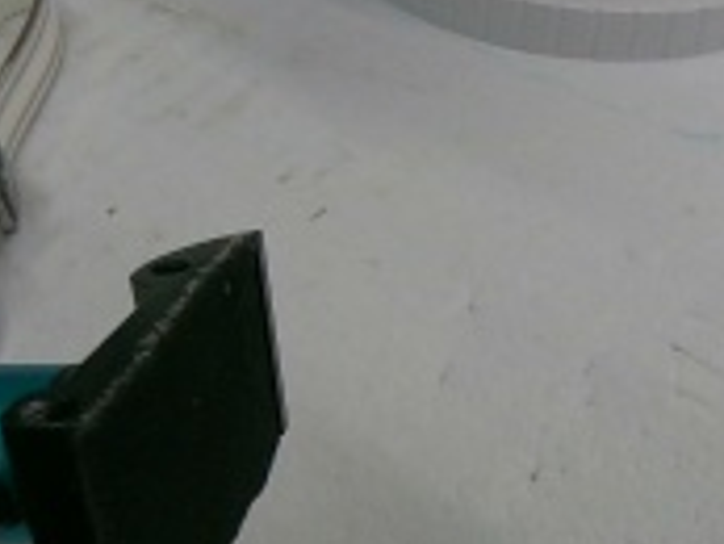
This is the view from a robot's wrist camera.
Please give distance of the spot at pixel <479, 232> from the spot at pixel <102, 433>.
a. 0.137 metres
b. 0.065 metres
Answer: a
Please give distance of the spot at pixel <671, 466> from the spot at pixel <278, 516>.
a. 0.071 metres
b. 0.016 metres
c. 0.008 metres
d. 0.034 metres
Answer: a
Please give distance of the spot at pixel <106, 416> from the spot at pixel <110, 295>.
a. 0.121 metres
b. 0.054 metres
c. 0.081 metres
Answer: a
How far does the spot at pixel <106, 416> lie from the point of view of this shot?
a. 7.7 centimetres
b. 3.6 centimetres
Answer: a
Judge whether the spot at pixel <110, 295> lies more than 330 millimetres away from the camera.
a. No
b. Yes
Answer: a
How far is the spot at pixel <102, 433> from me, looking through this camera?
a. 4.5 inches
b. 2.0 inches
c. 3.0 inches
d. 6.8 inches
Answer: c
